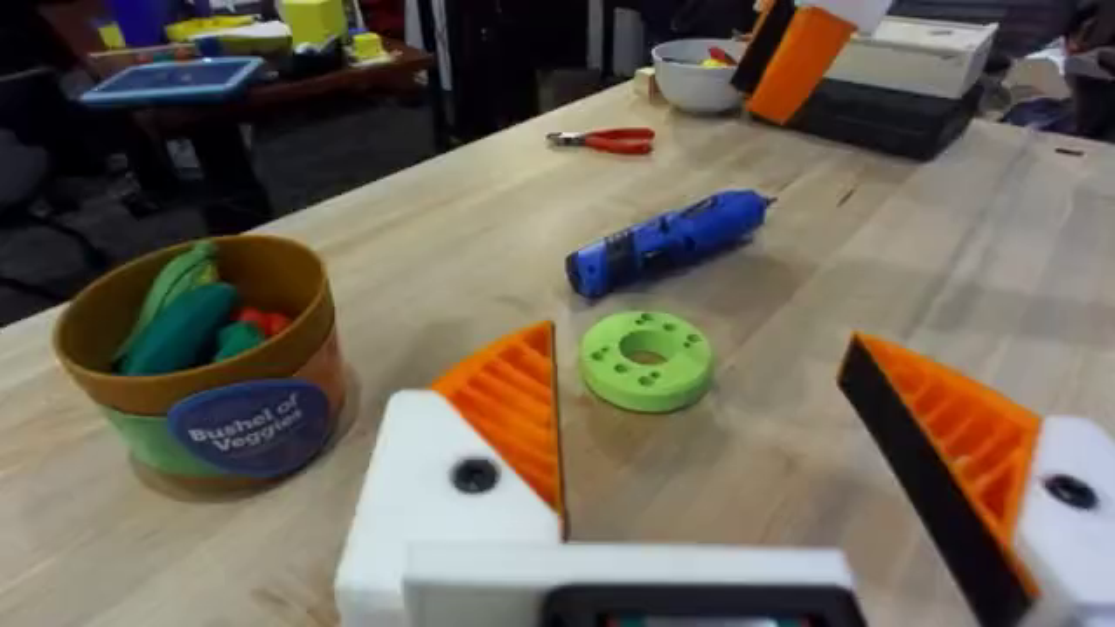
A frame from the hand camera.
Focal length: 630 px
From the camera's point of view, which is nearer: the orange-brown bucket or the white bowl? -> orange-brown bucket
Is the blue screwdriver's width bigger than 4 inches? Write 1 for yes and 0 for no. -> 0
Depth to the blue screwdriver, please. [inches] Round it. -> 21
